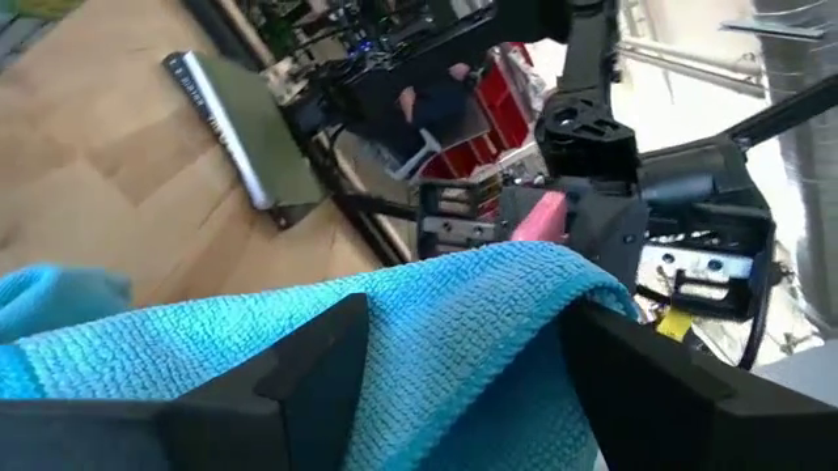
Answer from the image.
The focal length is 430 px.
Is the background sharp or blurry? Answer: Somewhat blurry
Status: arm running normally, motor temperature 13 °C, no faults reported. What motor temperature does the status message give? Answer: The motor temperature is 13 °C.
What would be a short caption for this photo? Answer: Robot gripper at work in a workshop
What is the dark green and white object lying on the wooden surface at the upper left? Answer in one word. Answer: Book
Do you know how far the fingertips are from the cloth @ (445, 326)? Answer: Approx. 1.5 cm
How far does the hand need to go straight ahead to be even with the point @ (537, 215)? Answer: Approx. 9.5 cm
